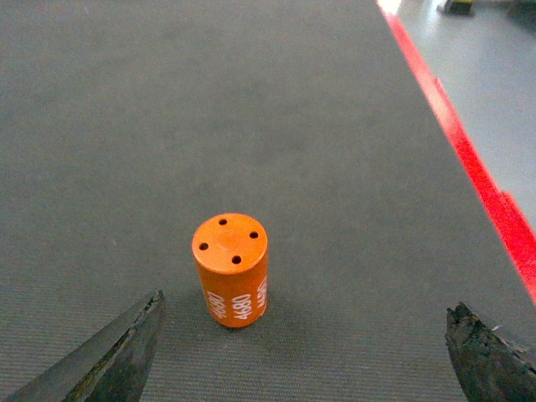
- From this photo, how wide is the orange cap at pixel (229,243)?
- It measures about 4.0 cm.
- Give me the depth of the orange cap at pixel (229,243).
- Somewhere near 19.5 cm.
